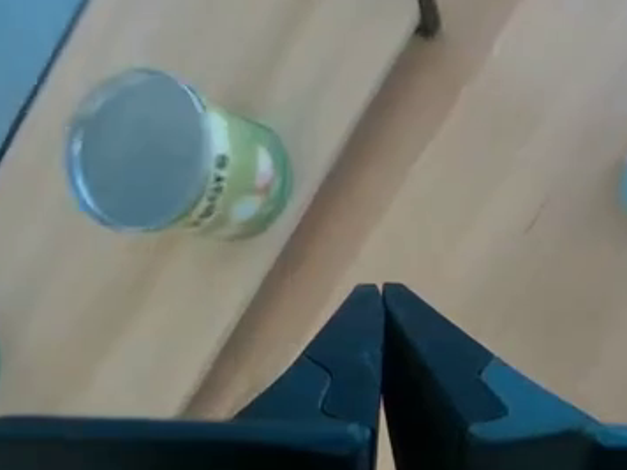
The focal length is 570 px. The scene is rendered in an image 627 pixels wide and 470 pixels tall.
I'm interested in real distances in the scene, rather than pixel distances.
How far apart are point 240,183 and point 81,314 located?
157mm

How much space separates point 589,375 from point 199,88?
27.4 centimetres

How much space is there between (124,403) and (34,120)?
191mm

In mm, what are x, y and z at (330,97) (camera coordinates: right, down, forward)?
(9, -76, 312)

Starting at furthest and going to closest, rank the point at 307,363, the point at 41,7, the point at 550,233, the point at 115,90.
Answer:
the point at 41,7
the point at 550,233
the point at 115,90
the point at 307,363

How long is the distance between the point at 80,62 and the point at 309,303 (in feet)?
0.698

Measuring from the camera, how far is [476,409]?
6.2cm

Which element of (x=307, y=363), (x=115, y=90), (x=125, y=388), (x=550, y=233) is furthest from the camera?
(x=125, y=388)

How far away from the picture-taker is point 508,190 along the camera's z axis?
0.326m

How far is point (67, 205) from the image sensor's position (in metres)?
0.362

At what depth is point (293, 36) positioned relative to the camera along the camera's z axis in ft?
1.050

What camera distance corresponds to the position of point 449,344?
7.9cm

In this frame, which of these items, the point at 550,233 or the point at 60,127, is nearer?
the point at 550,233

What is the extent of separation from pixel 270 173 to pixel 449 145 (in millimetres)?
113

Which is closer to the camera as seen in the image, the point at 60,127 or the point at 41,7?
the point at 60,127

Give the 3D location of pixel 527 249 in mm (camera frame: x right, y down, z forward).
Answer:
(121, 8, 322)

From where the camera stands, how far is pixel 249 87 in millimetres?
327

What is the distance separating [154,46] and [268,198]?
13.0 cm

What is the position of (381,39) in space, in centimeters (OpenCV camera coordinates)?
(3.7, -10.6, 30.5)

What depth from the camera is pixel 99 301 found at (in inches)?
13.88

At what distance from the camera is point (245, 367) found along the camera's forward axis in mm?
371

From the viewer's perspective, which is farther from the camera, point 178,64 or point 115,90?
point 178,64

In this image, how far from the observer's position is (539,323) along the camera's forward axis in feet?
1.046
